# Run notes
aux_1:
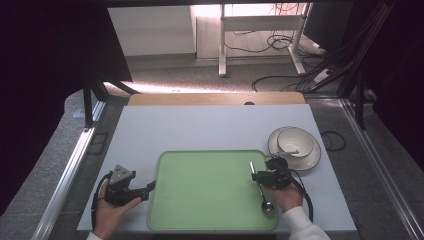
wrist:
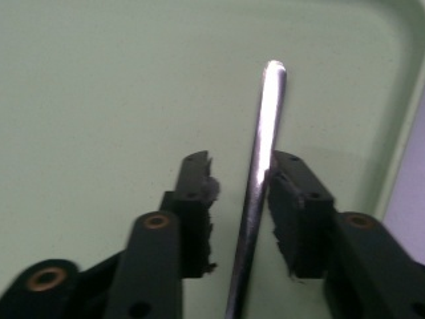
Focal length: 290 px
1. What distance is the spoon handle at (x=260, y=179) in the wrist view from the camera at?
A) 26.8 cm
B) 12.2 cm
B
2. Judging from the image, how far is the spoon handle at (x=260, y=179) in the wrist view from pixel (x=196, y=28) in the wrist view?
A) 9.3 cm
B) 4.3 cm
A
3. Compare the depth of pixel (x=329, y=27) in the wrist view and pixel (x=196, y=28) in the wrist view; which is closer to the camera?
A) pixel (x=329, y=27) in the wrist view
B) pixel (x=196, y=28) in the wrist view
A
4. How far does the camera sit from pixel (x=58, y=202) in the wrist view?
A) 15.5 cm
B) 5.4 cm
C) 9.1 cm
A
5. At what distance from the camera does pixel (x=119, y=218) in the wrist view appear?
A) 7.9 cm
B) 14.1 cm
B
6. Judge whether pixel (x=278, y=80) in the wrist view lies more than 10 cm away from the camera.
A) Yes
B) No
A
